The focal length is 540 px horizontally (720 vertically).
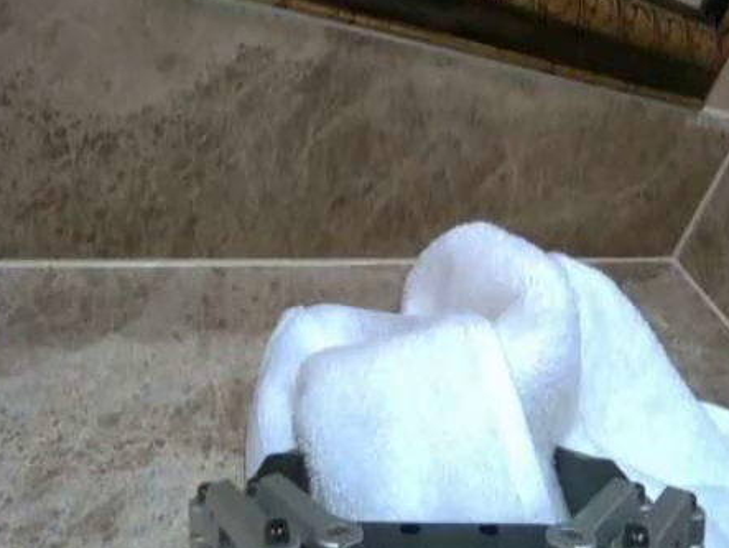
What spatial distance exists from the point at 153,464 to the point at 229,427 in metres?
0.034

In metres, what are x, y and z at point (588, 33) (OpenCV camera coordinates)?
(0.138, -0.110, 0.317)

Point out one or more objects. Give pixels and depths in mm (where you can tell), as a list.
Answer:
- crumpled white terry towel (537, 377)
- matching marble backsplash (124, 134): 254 mm

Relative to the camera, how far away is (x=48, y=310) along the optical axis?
257 mm

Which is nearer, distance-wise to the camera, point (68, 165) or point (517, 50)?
point (68, 165)

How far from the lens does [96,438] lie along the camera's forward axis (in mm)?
226

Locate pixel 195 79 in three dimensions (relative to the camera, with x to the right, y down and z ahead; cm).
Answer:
(-7.7, -6.7, 25.5)

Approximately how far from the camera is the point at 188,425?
24.3 cm

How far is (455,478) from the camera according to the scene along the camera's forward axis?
0.160 metres

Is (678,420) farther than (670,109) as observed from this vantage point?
No

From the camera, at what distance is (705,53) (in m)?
0.360

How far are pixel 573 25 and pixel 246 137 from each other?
0.642 ft

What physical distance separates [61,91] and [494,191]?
0.249m

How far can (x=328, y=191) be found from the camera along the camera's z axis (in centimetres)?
30.9

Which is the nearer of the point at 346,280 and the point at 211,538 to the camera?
the point at 211,538

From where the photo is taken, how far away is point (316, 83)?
0.277 meters

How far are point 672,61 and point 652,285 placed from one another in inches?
6.35

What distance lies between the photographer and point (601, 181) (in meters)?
0.397
